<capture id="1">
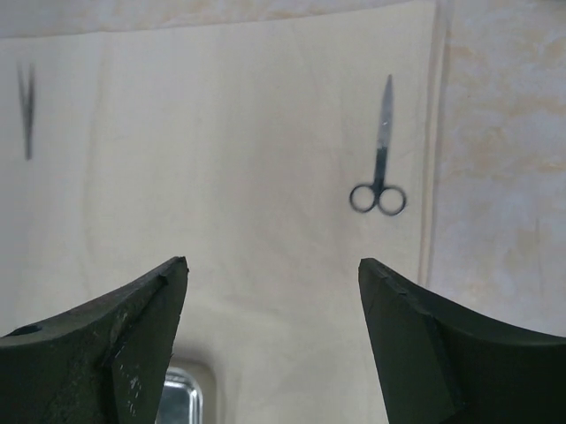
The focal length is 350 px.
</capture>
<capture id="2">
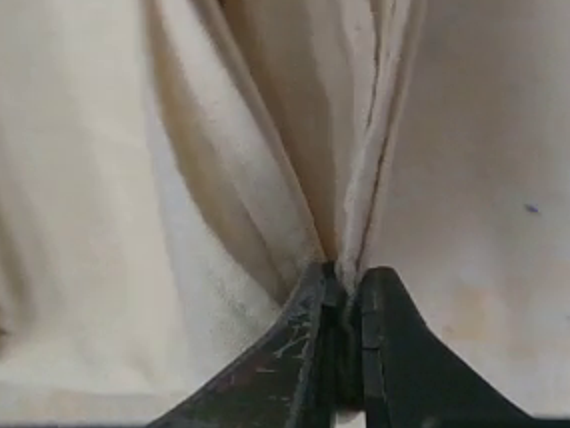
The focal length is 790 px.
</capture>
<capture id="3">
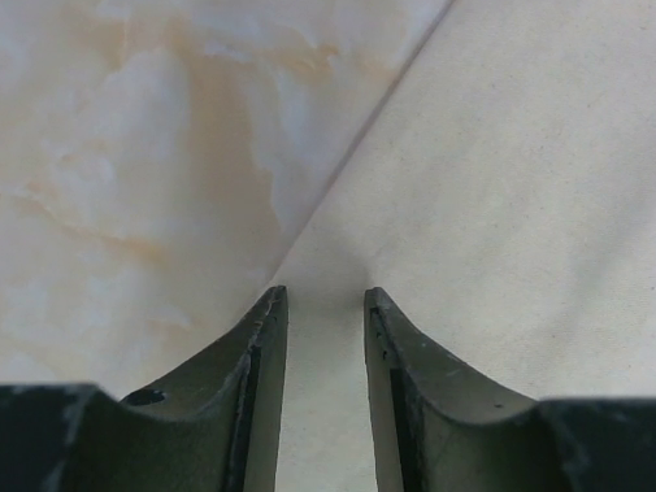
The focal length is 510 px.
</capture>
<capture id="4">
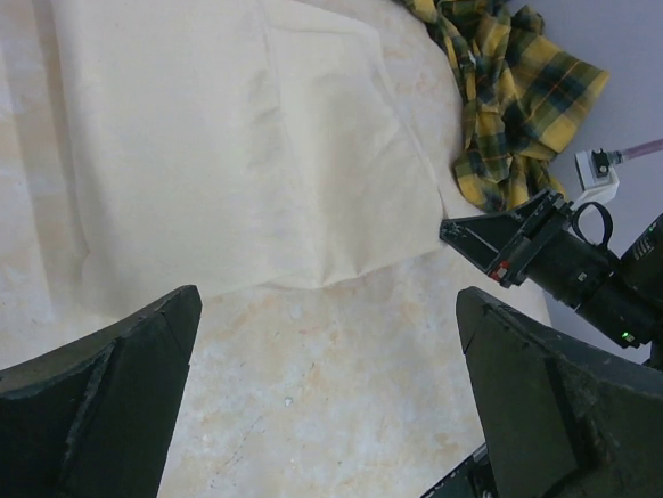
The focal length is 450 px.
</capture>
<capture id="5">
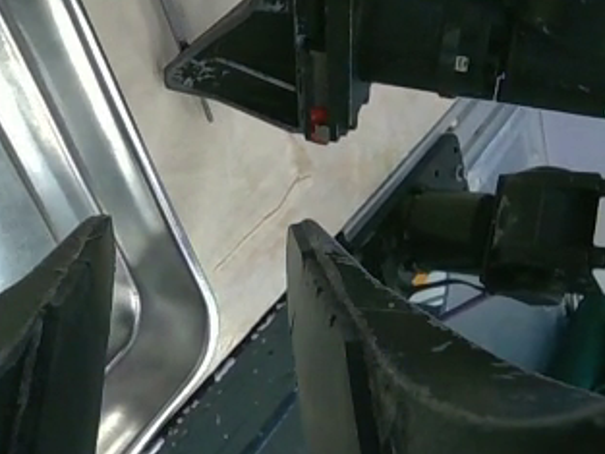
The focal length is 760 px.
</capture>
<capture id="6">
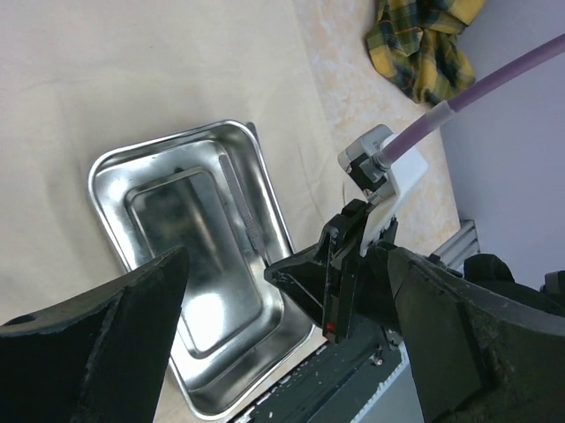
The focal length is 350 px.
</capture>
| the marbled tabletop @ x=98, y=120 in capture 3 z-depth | 0.140 m. |
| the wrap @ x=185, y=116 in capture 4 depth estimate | 0.334 m. |
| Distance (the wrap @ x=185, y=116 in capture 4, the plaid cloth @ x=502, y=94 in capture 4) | 0.581 m. |
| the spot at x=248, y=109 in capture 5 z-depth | 0.360 m. |
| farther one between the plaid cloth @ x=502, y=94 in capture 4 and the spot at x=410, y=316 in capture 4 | The plaid cloth @ x=502, y=94 in capture 4. |
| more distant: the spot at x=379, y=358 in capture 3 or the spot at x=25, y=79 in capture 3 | The spot at x=25, y=79 in capture 3. |
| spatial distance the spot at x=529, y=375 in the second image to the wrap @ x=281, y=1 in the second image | 0.127 m. |
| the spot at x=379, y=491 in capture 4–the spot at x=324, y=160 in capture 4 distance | 0.358 m. |
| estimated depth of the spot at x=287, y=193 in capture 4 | 0.381 m. |
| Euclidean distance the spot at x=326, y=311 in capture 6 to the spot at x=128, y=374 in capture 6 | 0.182 m. |
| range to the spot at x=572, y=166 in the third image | 0.157 m. |
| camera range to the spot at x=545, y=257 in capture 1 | 0.296 m. |
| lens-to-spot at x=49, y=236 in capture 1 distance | 0.439 m. |
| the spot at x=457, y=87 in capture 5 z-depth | 0.308 m. |
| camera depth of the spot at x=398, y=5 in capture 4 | 0.684 m. |
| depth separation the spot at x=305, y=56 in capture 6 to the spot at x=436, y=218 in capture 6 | 0.216 m. |
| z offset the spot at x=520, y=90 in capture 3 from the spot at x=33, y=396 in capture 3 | 0.116 m. |
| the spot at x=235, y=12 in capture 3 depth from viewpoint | 0.139 m. |
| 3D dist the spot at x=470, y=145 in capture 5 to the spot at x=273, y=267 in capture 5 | 0.301 m. |
